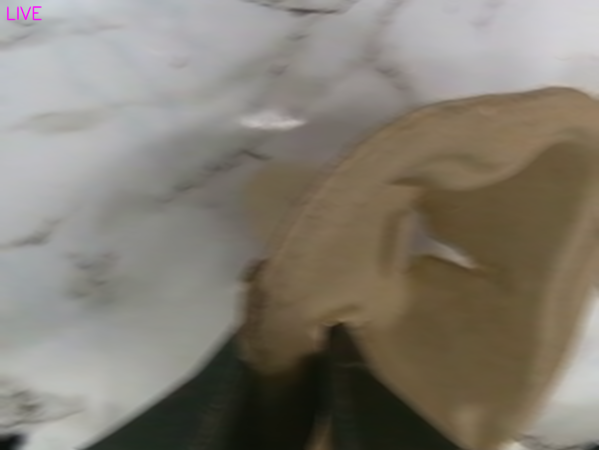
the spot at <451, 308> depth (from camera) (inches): 7.2
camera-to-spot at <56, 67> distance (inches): 6.6
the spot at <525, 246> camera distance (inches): 6.6
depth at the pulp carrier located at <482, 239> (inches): 7.0
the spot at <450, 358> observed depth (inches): 7.1
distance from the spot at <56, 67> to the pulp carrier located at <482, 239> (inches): 4.4
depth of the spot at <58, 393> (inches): 7.7
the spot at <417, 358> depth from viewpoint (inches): 7.2
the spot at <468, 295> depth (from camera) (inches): 7.2
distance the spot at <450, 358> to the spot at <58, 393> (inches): 4.2
